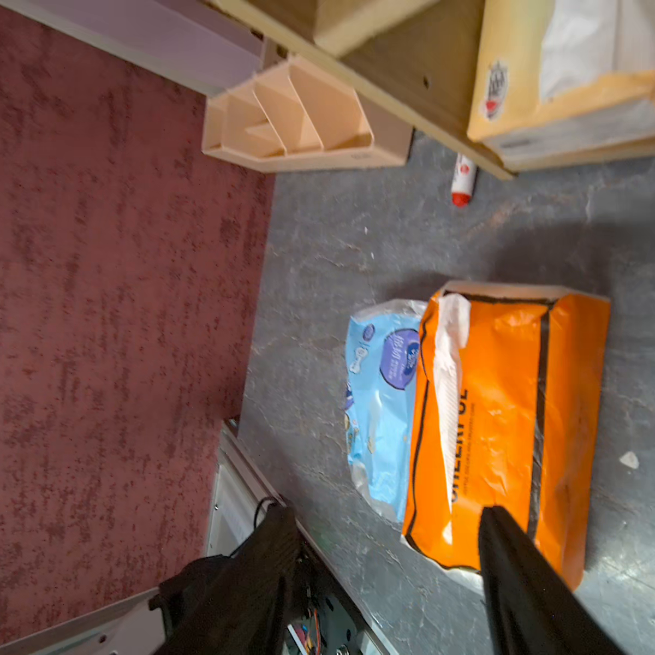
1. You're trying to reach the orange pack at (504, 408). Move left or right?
The orange pack at (504, 408)? right.
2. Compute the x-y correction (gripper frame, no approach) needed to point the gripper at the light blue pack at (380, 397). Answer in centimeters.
It's 0.3 centimeters left and 9.5 centimeters down.
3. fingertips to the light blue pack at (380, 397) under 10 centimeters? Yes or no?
no
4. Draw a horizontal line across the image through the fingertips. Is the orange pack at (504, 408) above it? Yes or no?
Yes.
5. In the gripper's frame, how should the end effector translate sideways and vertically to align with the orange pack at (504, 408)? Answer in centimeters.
It's 5.9 centimeters right and 2.9 centimeters down in the gripper's frame.
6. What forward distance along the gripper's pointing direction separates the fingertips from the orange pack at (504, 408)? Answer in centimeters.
8.1 centimeters.
